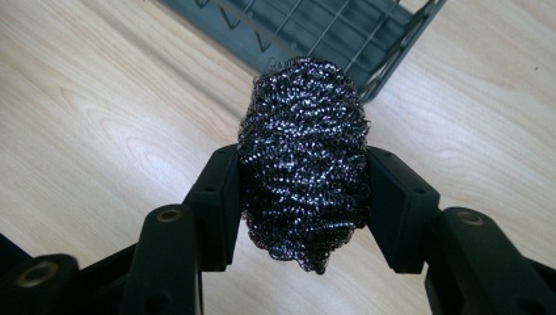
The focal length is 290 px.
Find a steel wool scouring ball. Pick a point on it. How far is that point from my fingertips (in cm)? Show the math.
Where the fingertips would meet: at (300, 173), depth ≈ 11.2 cm
Steel wool scouring ball: at (303, 127), depth ≈ 7.9 cm
Ahead = object depth - fingertip depth = 7.9 - 11.2 = -3.3 cm
Right of the fingertips ≈ -0.2 cm
Down from the fingertips ≈ -1.5 cm
Straight-line distance = √(ahead² + right² + down²) = √((-3.3)² + (-0.2)² + (-1.5)²) = 3.6 cm
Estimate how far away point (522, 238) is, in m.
0.233
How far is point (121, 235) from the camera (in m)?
0.251
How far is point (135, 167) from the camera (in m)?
0.249
